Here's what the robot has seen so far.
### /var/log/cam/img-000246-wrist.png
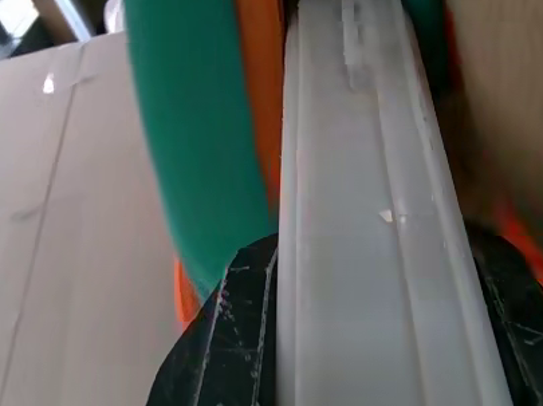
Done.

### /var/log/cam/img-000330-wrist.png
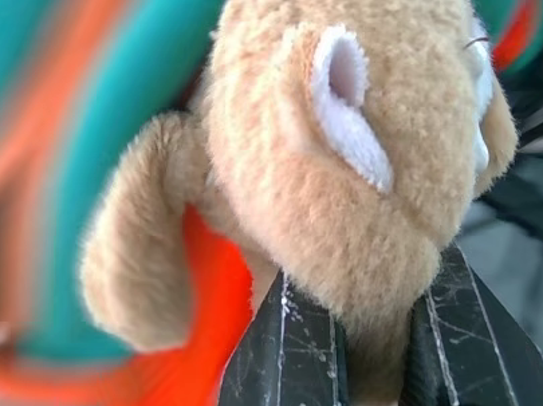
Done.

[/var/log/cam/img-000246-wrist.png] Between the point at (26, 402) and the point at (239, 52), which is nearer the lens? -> The point at (239, 52)
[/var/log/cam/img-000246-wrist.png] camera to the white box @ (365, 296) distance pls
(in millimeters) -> 63 mm
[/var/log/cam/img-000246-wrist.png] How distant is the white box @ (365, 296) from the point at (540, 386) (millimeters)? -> 22 mm
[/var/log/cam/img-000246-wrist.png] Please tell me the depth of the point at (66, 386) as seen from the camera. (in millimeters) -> 290 mm
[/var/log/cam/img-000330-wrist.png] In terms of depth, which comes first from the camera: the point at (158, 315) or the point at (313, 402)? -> The point at (313, 402)
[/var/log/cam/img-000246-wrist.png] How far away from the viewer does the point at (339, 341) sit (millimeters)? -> 60 mm
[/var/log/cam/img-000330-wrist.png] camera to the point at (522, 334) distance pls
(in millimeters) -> 64 mm
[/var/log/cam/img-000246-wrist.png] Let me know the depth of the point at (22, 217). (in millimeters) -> 400 mm
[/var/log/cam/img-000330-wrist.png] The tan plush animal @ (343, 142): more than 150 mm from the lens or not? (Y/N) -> N
